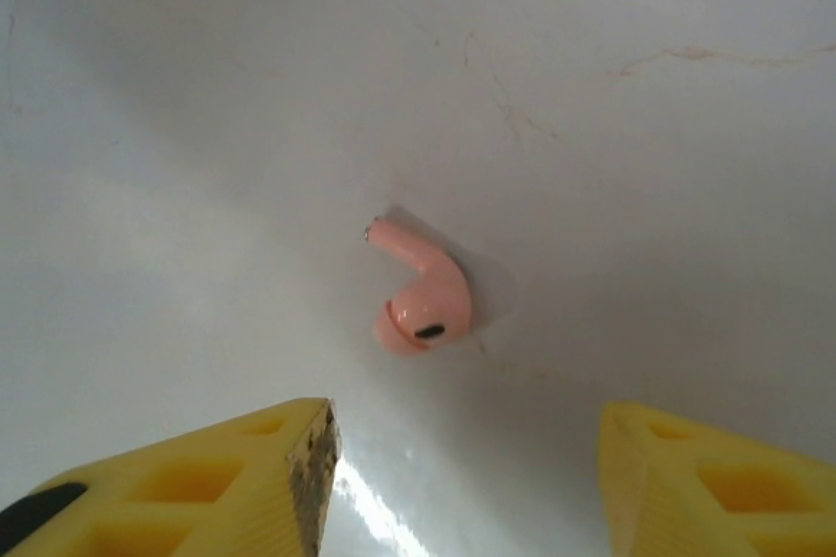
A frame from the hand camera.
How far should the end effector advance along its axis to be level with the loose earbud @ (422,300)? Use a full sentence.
Ignoring sideways offset, the loose earbud @ (422,300) is ahead of the fingertips along the gripper's pointing direction by 0.025 meters.
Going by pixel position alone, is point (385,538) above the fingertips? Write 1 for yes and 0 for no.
0.
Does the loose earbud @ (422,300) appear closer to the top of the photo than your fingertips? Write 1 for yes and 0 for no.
1.
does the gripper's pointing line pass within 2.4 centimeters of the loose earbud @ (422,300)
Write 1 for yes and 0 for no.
1
